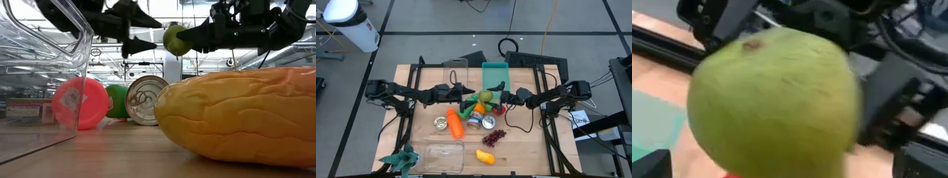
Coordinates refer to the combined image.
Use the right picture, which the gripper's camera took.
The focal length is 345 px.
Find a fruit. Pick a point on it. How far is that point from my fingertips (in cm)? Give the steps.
Where the fingertips would meet: pixel (782, 160), depth ≈ 11.0 cm
Fruit: pixel (777, 123), depth ≈ 12.5 cm
Ahead = object depth − fingertip depth = 12.5 − 11.0 = 1.5 cm
Right of the fingertips ≈ 0.0 cm
Down from the fingertips ≈ -1.1 cm
Distance = √(ahead² + right² + down²) = √(1.5² + 0.0² + (-1.1)²) = 1.9 cm
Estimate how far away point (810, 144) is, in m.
0.13
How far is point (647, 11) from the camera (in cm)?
305.1
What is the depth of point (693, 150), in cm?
43.1
